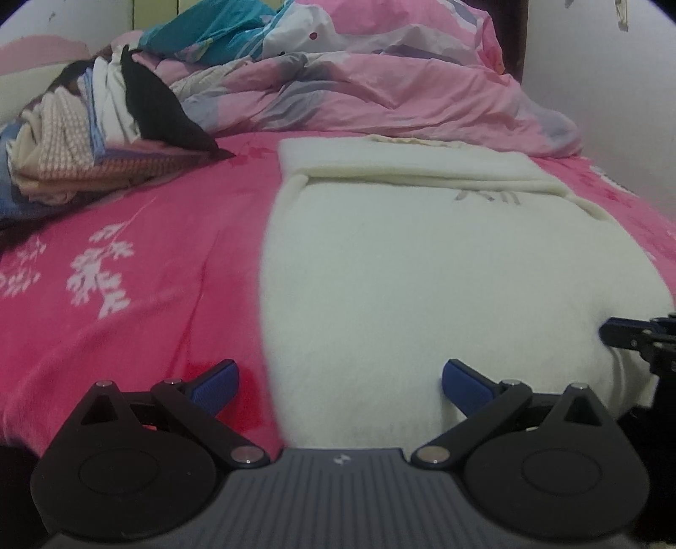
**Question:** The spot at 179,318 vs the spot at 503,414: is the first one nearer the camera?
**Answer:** no

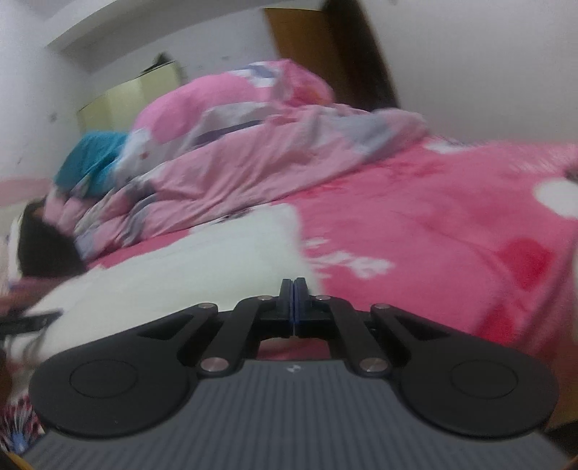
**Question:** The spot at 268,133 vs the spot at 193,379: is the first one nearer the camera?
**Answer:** no

